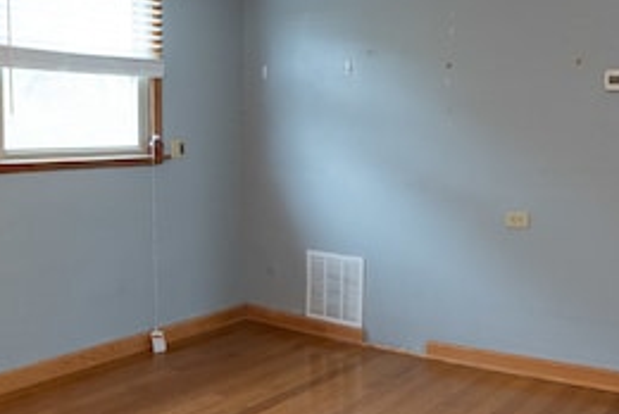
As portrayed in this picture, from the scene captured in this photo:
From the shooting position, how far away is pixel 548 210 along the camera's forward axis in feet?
12.1

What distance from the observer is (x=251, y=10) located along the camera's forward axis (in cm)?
487

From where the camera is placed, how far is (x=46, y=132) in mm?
3987

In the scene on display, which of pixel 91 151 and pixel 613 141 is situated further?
pixel 91 151

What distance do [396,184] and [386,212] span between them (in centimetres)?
18

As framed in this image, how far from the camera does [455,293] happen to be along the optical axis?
4.06 metres

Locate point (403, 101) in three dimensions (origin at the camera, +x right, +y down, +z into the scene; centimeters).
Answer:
(55, -62, 417)

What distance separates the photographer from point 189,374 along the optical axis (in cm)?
404

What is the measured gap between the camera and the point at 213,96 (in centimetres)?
477

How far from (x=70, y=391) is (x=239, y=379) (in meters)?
0.81

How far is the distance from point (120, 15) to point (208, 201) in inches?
50.1

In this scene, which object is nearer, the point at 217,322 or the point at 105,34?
the point at 105,34

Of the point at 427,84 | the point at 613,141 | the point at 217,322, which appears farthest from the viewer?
the point at 217,322

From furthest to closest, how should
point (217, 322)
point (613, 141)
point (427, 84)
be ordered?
point (217, 322)
point (427, 84)
point (613, 141)

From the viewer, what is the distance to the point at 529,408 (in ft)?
11.1

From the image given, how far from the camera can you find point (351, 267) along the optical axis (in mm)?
4516

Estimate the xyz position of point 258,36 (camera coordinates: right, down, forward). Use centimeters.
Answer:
(-32, -114, 485)

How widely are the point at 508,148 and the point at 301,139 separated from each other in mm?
1431

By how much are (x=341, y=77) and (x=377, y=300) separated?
1366 millimetres

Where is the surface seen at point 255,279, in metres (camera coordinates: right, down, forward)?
(-0.33, 0.47, 5.03)

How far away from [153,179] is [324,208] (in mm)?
1035

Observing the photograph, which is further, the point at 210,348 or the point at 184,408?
the point at 210,348

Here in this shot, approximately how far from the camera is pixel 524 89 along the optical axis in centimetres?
370
